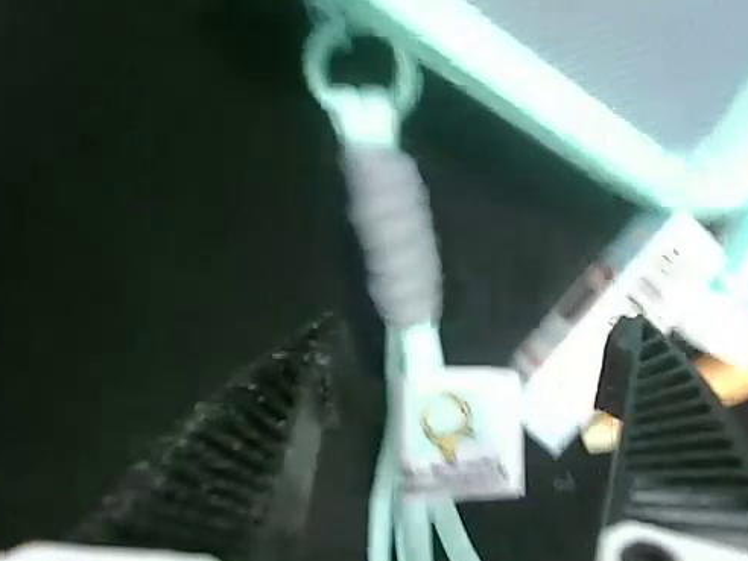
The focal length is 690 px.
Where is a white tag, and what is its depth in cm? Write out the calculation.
Location: (459, 411)
Edges: (402, 433), (522, 433)
Size in the image = 522 − 402 = 120 px
Physical size ≈ 2.6 cm
Distance = focal length × physical size / size in the image = 690 × 2.6 / 120 = 14.9 cm
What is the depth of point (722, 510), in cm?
8.6
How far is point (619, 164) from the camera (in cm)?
15.0
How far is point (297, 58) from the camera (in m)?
0.151
